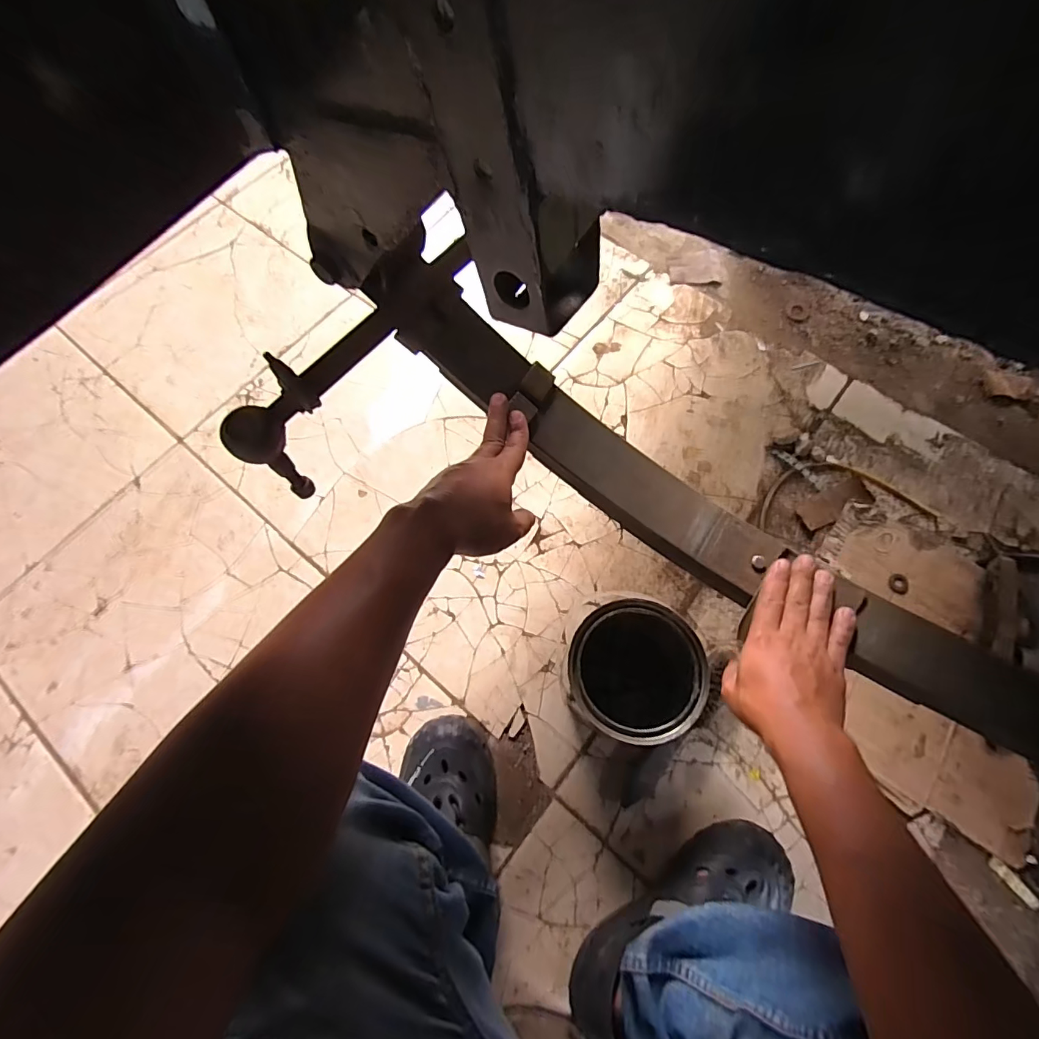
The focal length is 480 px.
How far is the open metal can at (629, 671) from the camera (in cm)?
59.6
